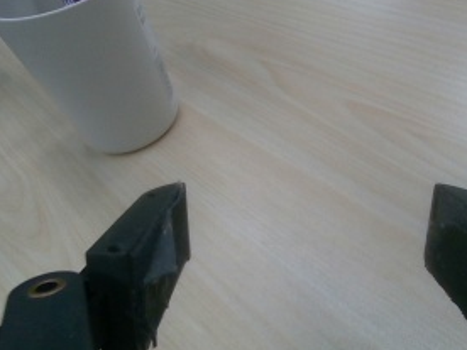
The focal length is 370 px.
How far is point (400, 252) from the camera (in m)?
0.172
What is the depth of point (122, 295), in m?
0.067
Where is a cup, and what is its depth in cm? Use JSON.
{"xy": [83, 43], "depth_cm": 18.4}
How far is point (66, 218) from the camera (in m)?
0.219
